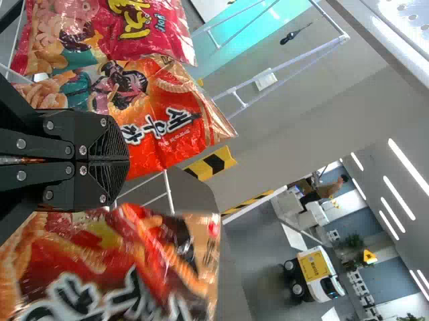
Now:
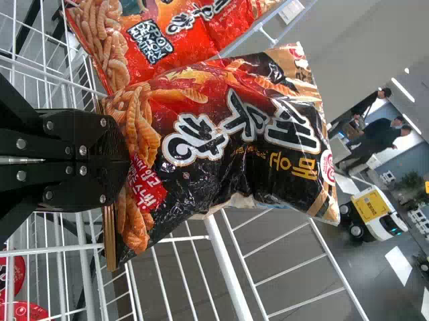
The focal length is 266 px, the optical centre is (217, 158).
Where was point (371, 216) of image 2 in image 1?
[313, 276]
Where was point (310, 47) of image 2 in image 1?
[277, 117]
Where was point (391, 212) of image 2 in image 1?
[332, 276]
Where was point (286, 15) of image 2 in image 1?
[260, 83]
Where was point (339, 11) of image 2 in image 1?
[306, 91]
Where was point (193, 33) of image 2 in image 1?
[139, 150]
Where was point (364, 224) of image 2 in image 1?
[305, 283]
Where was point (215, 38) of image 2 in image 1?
[162, 158]
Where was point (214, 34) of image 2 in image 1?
[161, 154]
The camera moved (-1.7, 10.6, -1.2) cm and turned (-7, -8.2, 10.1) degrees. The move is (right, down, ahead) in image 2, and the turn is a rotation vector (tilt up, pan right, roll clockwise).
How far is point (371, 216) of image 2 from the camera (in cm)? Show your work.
Match in image 1: (313, 276)
Lens distortion: small
Corrected for the turn = (313, 276) rotated by (7, 8.2, -10.1) degrees = (371, 224)
Parallax in y = 224 - 216 = 8 px, too small to triangulate
Depth: about 362.4 cm
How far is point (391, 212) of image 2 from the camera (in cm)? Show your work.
Match in image 1: (332, 276)
Lens distortion: small
Corrected for the turn = (332, 276) rotated by (7, 8.2, -10.1) degrees = (392, 221)
Parallax in y = 221 - 212 = 9 px, too small to triangulate
Depth: about 348.6 cm
